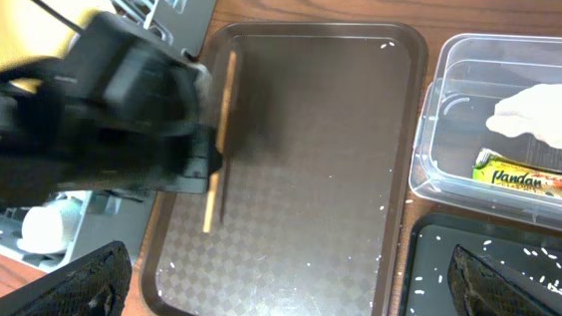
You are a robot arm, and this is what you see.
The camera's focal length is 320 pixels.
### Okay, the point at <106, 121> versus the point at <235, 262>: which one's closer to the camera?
point at <106, 121>

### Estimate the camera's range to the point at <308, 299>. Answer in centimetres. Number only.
35.6

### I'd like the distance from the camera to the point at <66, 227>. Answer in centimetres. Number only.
36.7

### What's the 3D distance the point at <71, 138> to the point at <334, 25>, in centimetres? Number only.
34.1

